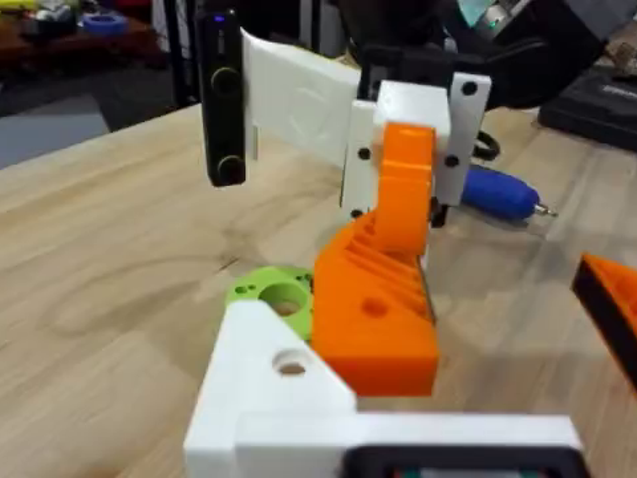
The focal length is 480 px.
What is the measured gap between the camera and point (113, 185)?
0.547 m

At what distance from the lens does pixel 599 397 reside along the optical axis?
1.102ft

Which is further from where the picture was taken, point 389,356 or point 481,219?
point 481,219

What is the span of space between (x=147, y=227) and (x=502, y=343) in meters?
0.342

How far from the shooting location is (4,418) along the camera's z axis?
315 mm

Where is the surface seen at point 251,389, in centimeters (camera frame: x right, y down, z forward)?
(-1.1, 2.5, 8.0)

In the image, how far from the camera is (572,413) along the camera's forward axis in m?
0.325

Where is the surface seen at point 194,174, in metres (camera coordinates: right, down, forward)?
(-0.143, -0.074, 0.572)

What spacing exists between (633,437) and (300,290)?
0.257 m

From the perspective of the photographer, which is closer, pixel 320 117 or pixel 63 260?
pixel 320 117

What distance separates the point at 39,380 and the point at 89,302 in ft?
0.248

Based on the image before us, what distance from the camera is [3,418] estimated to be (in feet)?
1.033

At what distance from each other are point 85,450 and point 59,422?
0.029 metres

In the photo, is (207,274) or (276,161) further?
(276,161)

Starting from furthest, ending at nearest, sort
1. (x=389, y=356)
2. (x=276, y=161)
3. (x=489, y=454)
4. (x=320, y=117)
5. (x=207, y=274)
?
(x=276, y=161) > (x=207, y=274) > (x=320, y=117) > (x=389, y=356) > (x=489, y=454)

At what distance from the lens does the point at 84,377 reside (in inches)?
13.44

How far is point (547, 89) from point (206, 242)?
0.318m

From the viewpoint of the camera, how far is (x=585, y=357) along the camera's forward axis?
14.35 inches

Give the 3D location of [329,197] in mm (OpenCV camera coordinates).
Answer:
(13, -47, 542)

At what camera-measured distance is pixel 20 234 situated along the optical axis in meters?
0.468

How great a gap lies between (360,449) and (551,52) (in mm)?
293

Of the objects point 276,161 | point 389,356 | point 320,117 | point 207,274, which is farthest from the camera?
point 276,161

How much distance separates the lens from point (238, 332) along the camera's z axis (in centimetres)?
9.4
